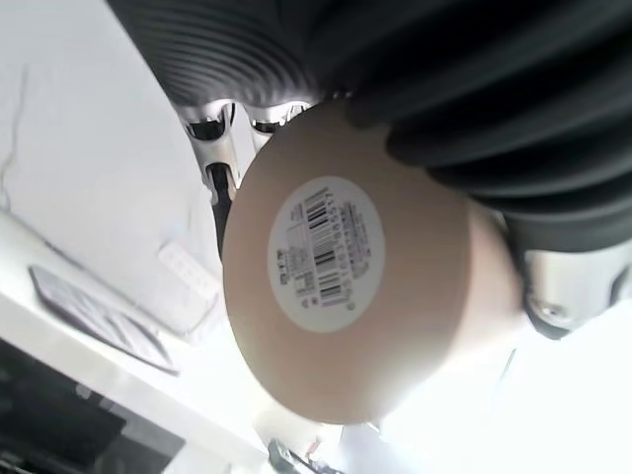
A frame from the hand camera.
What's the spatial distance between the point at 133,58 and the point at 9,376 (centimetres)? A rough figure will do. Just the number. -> 90
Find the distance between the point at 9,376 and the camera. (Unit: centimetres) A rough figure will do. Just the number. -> 39
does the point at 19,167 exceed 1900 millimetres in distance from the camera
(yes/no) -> no
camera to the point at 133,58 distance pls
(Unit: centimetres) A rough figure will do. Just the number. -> 89
